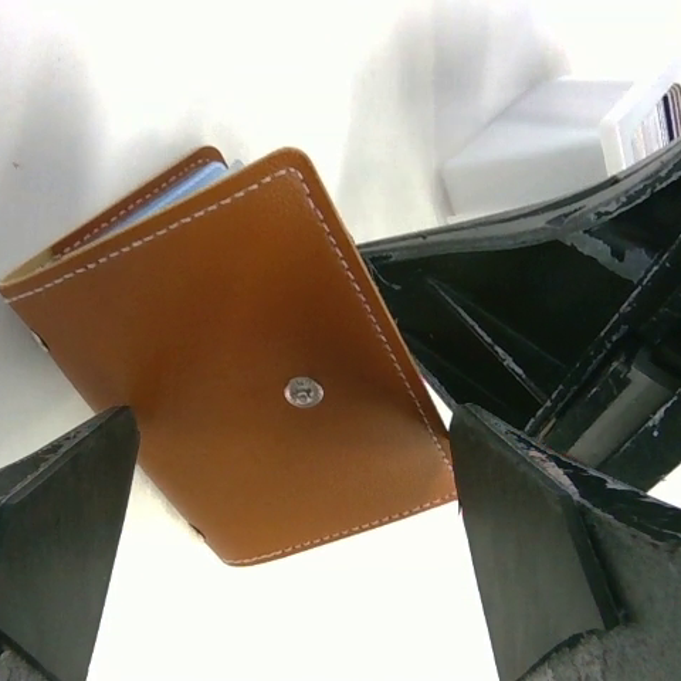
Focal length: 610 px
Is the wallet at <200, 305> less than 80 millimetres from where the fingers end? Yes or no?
yes
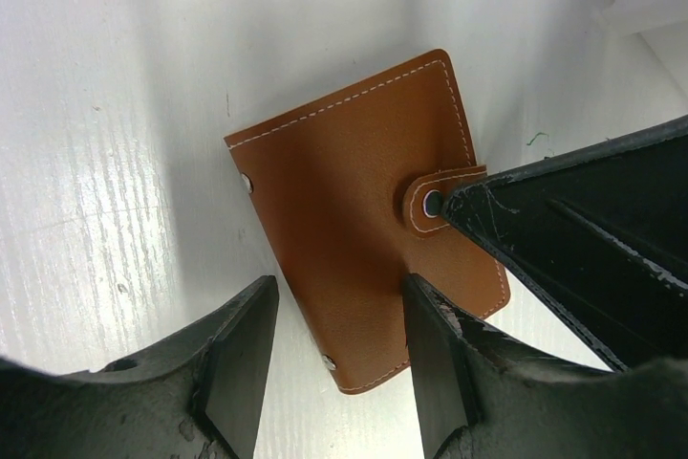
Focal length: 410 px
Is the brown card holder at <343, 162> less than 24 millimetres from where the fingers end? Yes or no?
no
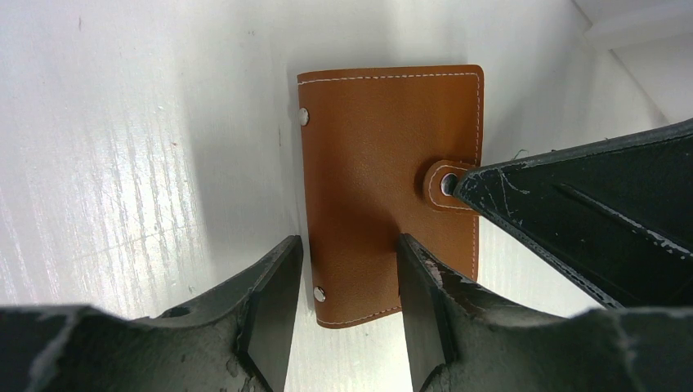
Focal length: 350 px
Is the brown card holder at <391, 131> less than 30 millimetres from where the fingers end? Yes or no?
no
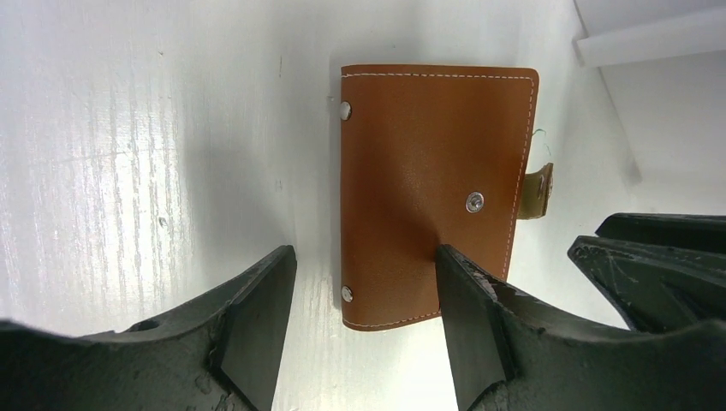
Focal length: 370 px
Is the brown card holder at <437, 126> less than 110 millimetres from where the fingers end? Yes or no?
yes
